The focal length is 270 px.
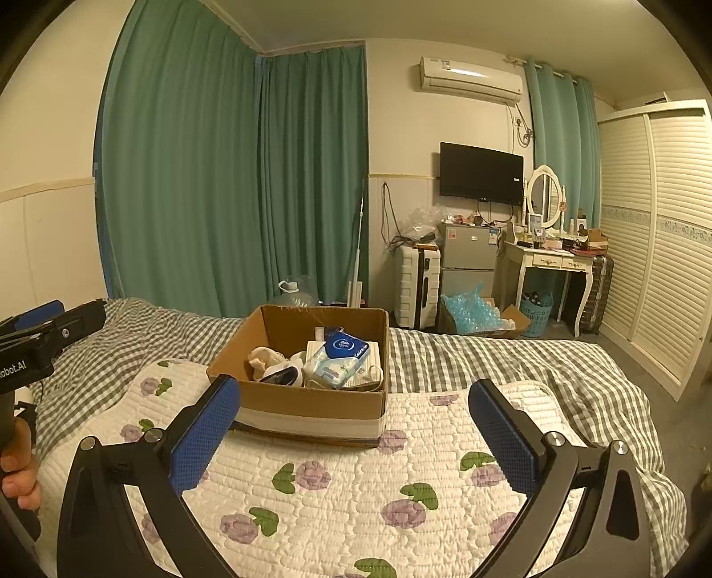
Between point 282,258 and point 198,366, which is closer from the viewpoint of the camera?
point 198,366

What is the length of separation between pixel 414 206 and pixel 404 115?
77.3cm

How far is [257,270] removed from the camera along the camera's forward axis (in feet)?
7.192

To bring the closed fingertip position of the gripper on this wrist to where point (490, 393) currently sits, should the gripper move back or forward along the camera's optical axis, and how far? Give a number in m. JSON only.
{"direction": "back", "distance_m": 0.043}

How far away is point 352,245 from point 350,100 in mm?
1276

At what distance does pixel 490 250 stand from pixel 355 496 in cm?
182.7

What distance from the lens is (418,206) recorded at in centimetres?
203.7

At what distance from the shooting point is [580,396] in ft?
1.036

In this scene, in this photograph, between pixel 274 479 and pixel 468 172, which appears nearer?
pixel 274 479

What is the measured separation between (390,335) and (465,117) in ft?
6.851

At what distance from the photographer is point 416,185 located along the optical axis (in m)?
1.990

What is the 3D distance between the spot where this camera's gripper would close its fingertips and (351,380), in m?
0.198

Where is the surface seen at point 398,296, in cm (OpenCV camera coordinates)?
(30.8, -0.7, 193.9)

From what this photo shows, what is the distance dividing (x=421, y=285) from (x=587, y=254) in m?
1.387

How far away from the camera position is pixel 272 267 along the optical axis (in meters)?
2.323

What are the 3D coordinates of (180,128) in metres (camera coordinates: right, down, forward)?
(-0.952, -0.924, 1.050)

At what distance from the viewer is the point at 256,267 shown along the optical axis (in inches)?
86.29

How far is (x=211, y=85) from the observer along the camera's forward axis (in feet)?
3.864

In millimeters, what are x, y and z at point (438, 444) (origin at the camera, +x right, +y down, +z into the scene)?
(111, 197, 318)

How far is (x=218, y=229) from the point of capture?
1594 millimetres

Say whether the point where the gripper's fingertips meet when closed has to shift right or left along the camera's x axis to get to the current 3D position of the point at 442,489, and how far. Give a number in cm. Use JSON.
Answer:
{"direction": "right", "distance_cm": 10.0}

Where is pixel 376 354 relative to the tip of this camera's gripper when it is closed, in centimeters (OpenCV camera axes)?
(2.6, 3.7, 22.1)

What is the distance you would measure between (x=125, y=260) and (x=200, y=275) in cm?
58.5

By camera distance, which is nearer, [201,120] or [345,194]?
[201,120]

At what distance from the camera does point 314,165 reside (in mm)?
2082

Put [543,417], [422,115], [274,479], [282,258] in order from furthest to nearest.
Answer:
1. [282,258]
2. [422,115]
3. [543,417]
4. [274,479]

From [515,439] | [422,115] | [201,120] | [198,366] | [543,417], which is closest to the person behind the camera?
[515,439]
